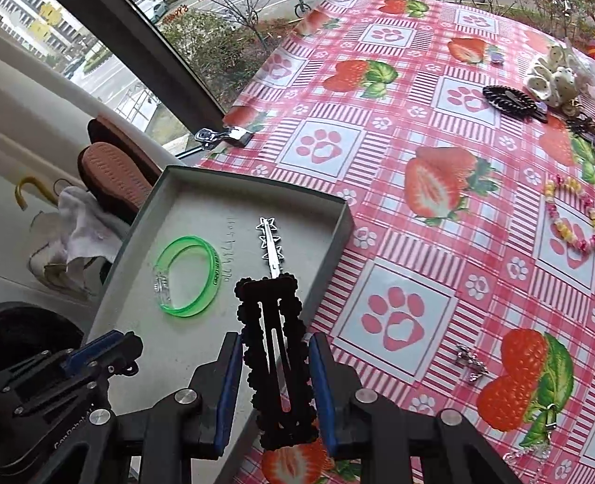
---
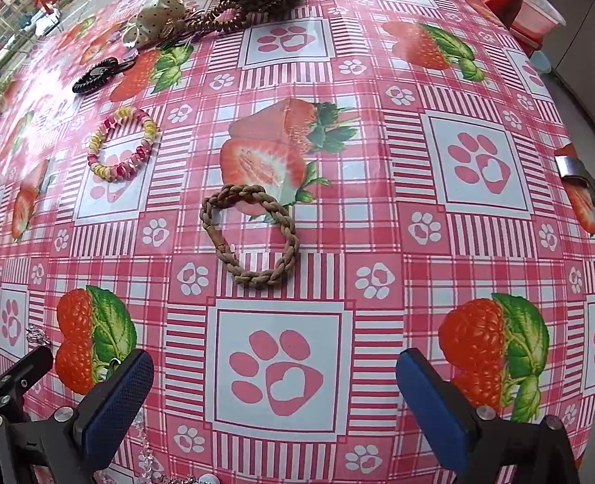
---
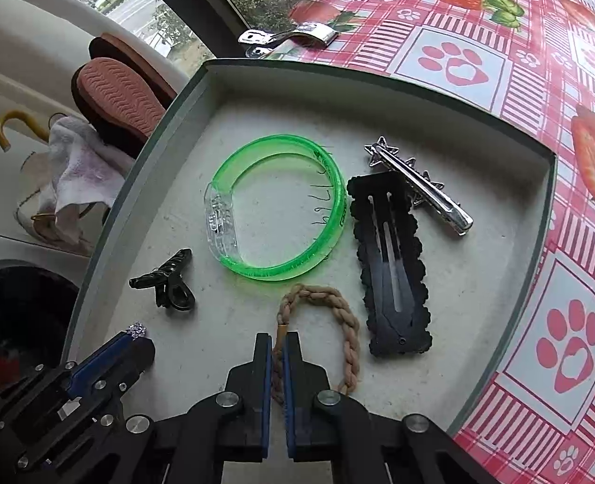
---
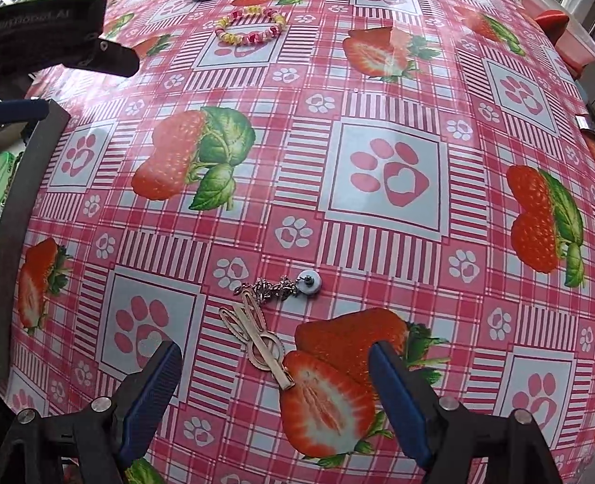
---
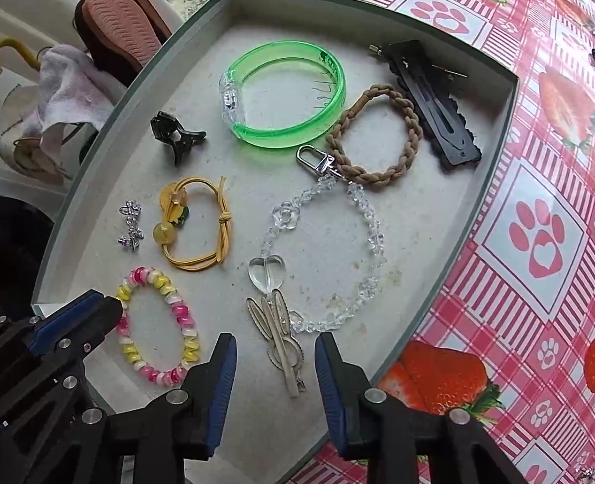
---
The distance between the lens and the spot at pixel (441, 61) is 0.132 m.
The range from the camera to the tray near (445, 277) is 0.102 m.
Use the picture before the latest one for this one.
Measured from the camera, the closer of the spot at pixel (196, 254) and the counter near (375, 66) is the spot at pixel (196, 254).
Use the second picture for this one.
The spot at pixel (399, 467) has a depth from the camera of 0.112 m.
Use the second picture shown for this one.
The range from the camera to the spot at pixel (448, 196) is 0.150 m.
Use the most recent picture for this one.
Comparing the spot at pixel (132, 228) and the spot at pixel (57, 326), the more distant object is the spot at pixel (132, 228).
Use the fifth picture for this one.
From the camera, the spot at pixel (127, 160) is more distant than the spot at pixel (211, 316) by 0.030 m.
